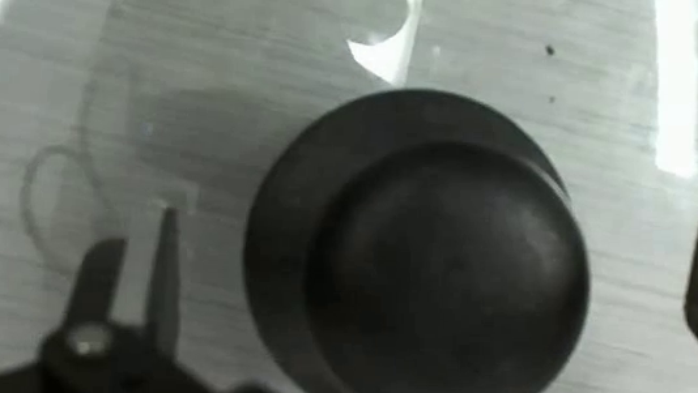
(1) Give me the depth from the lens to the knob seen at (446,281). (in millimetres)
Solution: 163 millimetres or so.
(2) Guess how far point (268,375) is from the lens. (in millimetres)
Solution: 216 millimetres or so.
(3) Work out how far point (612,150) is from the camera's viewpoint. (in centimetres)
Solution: 22.3 centimetres, roughly.
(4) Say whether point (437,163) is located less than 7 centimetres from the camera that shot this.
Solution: nope
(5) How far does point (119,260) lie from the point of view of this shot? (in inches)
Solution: 5.5 inches, roughly.
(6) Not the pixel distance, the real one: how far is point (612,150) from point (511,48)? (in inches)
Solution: About 1.3 inches, straight-line.
